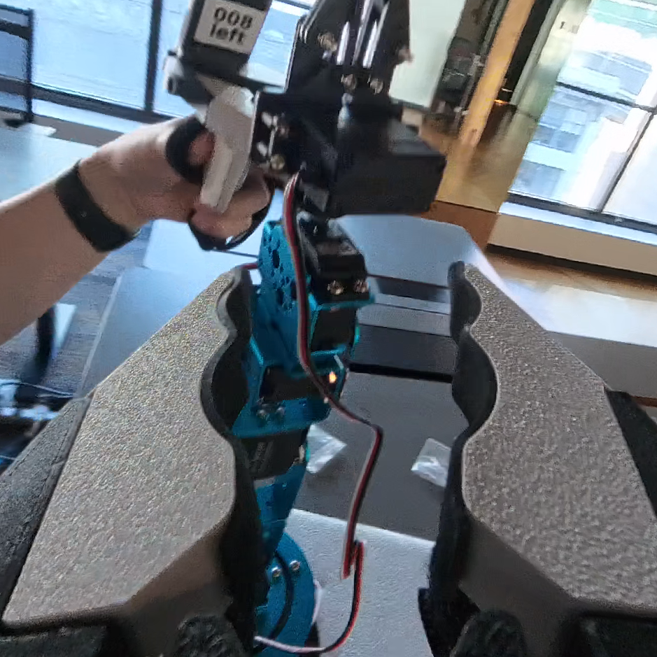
Operator: What's the depth of the surface at x=75, y=465 in this frame? Answer in a sentence.
Robot: The surface at x=75, y=465 lies at roughly 8.2 centimeters from the camera.
Operator: What's the depth of the surface at x=609, y=106 in this frame? Answer in a sentence.
Robot: The surface at x=609, y=106 lies at roughly 381.2 centimeters from the camera.
Operator: What's the depth of the surface at x=177, y=338 in this frame? Answer in a sentence.
Robot: The surface at x=177, y=338 lies at roughly 10.8 centimeters from the camera.
Operator: What's the depth of the surface at x=500, y=151 in this frame? Answer in a sentence.
Robot: The surface at x=500, y=151 lies at roughly 320.5 centimeters from the camera.
Operator: What's the depth of the surface at x=165, y=625 in this frame? Answer in a sentence.
Robot: The surface at x=165, y=625 lies at roughly 6.7 centimeters from the camera.
Operator: What's the depth of the surface at x=597, y=15 in this frame? Answer in a sentence.
Robot: The surface at x=597, y=15 lies at roughly 342.7 centimeters from the camera.
Operator: Could you estimate how far the surface at x=220, y=397 is from the camera? Answer in a sentence.
Robot: Seen from the camera, the surface at x=220, y=397 lies at a depth of 9.9 centimeters.
